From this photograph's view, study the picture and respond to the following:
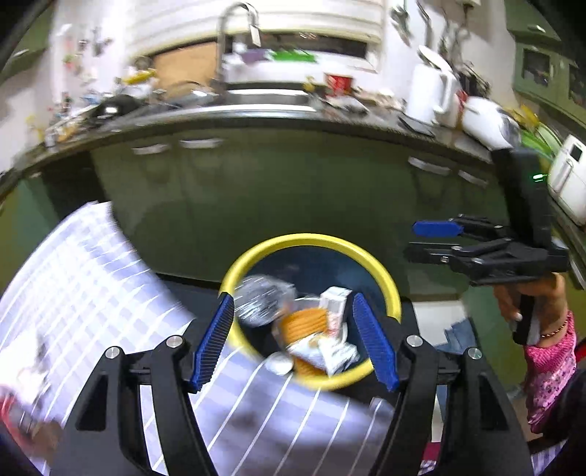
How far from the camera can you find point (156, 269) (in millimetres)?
964

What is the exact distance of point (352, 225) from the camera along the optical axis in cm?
68.9

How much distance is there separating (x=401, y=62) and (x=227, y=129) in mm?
883

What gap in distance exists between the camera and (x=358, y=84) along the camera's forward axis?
0.81 meters

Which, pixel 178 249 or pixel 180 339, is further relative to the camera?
pixel 178 249

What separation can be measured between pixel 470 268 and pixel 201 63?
1.19 metres

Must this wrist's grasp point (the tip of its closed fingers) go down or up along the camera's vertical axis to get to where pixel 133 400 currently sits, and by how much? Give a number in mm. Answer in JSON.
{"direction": "down", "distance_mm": 22}

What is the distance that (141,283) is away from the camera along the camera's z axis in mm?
236

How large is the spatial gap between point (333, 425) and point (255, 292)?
17.5cm

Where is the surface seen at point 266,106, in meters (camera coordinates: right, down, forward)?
(-0.064, -0.362, 0.523)

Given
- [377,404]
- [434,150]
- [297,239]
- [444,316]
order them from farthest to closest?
[444,316], [434,150], [297,239], [377,404]

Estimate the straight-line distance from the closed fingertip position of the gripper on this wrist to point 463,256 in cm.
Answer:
13.9

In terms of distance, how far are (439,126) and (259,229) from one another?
0.78m

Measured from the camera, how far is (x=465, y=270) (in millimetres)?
129

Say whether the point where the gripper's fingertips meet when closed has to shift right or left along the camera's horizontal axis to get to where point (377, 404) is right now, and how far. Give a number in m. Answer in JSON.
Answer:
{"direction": "right", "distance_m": 0.095}

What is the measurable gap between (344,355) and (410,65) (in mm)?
1157

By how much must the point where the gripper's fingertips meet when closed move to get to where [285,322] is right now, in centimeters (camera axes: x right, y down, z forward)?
(-0.7, 7.5, 16.3)

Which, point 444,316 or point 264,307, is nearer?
point 264,307

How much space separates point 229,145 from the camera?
533 millimetres

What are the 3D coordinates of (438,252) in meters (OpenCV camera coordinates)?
(0.122, 0.009, 0.156)

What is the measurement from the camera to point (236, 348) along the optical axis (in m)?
0.20

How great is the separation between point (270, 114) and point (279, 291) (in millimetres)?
424

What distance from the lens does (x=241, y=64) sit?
790 millimetres

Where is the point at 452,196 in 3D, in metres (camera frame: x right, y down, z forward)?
(0.514, -0.146, 0.568)

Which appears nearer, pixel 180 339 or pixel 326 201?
pixel 180 339

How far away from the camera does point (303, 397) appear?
6.09 inches

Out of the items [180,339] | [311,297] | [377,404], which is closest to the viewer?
[180,339]
